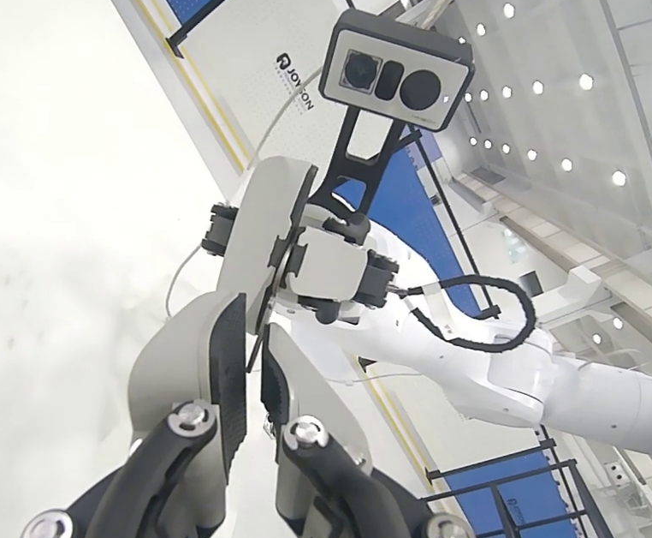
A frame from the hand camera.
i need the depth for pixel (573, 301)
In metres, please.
about 7.57 meters
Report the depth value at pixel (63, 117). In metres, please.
about 0.36 meters
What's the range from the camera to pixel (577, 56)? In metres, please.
about 7.52 meters
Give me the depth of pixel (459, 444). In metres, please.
about 4.10 meters
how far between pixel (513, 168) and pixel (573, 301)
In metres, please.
about 3.12 meters
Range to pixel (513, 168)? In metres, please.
about 9.30 meters
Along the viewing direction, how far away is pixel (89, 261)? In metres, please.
about 0.31 meters
